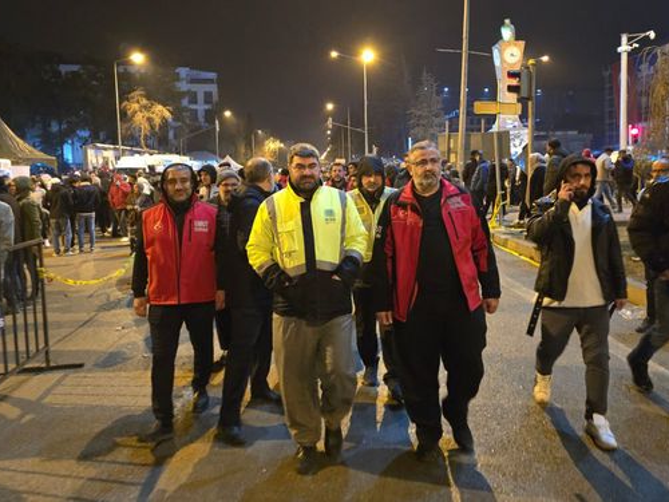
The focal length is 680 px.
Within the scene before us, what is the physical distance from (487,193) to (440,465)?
46.5 feet

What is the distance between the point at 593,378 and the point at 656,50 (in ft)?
28.2

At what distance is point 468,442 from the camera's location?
14.0 ft

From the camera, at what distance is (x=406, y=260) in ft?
13.3

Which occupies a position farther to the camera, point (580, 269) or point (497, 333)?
point (497, 333)

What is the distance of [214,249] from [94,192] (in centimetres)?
1190

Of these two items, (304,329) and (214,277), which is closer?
(304,329)

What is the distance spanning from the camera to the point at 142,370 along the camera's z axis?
6.29m

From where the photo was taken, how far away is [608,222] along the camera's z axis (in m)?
4.48

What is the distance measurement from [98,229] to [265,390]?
18.4 m

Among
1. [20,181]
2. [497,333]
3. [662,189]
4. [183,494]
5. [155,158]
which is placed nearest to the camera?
[183,494]

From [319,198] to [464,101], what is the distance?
58.1ft

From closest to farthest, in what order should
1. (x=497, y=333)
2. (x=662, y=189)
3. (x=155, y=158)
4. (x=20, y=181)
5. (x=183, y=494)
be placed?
(x=183, y=494), (x=662, y=189), (x=497, y=333), (x=20, y=181), (x=155, y=158)

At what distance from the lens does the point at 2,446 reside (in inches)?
179

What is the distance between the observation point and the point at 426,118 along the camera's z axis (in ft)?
245

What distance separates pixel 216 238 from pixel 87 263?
10.5 m

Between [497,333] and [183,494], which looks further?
[497,333]

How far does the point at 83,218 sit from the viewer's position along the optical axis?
1615cm

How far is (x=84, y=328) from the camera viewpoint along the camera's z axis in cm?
809

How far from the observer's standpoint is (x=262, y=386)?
211 inches

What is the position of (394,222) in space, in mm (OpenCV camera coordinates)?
(359, -170, 4115)

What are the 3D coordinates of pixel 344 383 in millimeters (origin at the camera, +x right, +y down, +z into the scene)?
(60, 793, 4079)

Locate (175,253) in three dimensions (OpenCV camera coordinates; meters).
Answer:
(-1.07, 0.02, 4.60)
